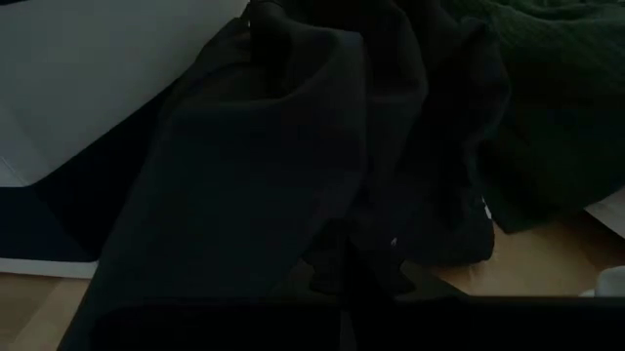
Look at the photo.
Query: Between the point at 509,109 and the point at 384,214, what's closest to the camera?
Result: point at 384,214
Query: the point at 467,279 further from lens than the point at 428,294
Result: Yes
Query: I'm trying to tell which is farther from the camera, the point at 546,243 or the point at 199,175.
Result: point at 546,243
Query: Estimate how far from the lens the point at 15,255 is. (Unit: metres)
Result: 0.183
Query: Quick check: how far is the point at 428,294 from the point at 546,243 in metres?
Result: 0.209
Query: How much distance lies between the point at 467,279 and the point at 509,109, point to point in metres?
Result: 0.125
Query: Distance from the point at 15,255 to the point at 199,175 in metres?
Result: 0.151
